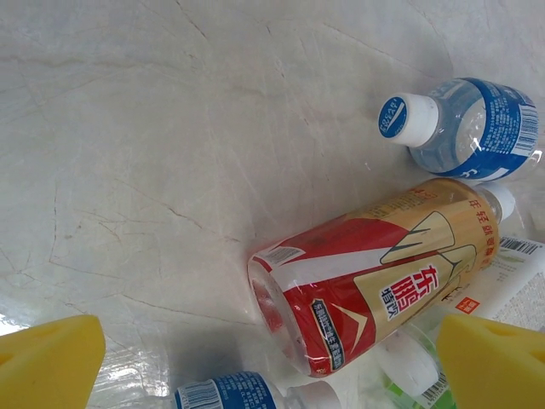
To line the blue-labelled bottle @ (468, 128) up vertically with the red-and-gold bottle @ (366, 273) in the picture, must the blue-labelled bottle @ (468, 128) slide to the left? Yes.
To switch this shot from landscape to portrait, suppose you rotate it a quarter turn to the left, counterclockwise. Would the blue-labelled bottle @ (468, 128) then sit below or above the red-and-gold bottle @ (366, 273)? Above.
